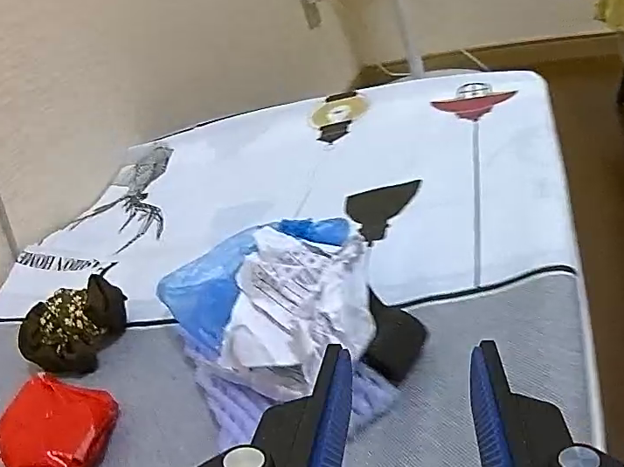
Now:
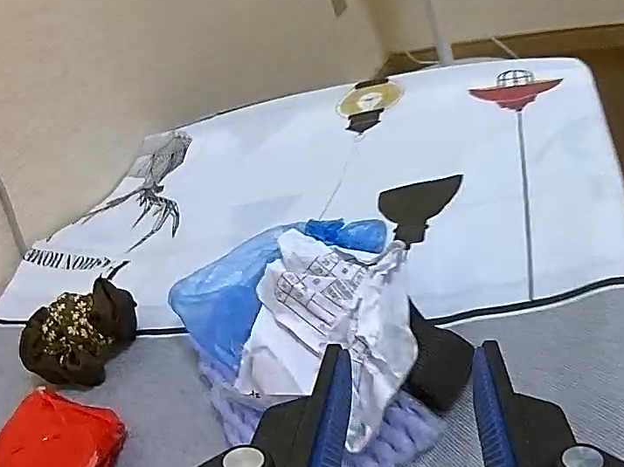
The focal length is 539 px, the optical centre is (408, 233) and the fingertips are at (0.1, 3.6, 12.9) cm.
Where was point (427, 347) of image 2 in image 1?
[385, 327]
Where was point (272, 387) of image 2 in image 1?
[249, 360]
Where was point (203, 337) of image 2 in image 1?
[189, 324]
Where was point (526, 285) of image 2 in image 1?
[473, 274]
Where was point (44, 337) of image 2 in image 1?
[42, 329]
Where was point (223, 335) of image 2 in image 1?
[206, 321]
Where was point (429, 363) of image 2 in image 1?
[386, 340]
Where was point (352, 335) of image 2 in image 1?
[317, 312]
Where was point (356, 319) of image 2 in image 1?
[320, 299]
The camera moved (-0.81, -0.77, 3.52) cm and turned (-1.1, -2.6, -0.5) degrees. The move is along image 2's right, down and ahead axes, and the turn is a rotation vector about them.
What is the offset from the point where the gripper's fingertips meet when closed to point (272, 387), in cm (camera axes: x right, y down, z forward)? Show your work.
In image 1: (249, 360)
Lens distortion: small
Without the rotation = (249, 360) rotated by (1.1, 2.6, 0.5) degrees = (275, 346)
Disparity in y = 346 - 387 = -41 px
Pixels from centre = 346 - 233 = 113 px
Depth = (focal length × move down - pixels from centre × move ahead) / disparity = (539 × (-0.77) - 113 × 3.52) / (-41) = (-415.03 - 397.76) / (-41) = -812.79 / (-41) = 19.8 cm
Right of the camera ≈ -5.3 cm
Down from the camera ≈ 6.0 cm
From the fingertips = (right, down, depth) - fingertips = (-5.3, 6.0, 19.8) - (0.1, 3.6, 12.9) = (-5.4, 2.4, 6.9) cm
Would the fingertips close on that exact spot? no
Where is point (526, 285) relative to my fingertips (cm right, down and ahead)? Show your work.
In image 1: (473, 274)
Lens distortion: too large to triangulate
Depth by eye ≈ 24.7 cm
Right of the camera = (x - centre x) × depth / focal length = (526 - 408) × 24.7 / 539 = 5.4 cm
Down from the camera = (y - centre y) × depth / focal length = (285 - 233) × 24.7 / 539 = 2.4 cm
From the fingertips = (right, down, depth) - fingertips = (5.4, 2.4, 24.7) - (0.1, 3.6, 12.9) = (5.3, -1.2, 11.8) cm
Would the fingertips close on that exact spot? no
